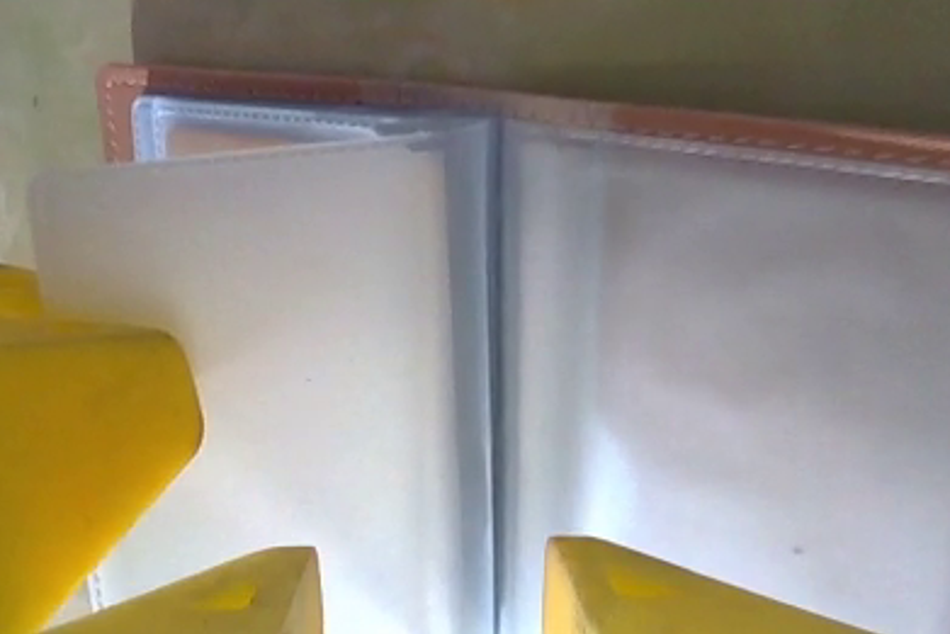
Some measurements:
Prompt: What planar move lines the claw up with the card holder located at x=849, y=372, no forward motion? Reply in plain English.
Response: It needs 4.6 cm to the right and 1.3 cm up.

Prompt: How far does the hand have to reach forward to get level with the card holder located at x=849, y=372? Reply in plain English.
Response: 1.8 cm ahead.

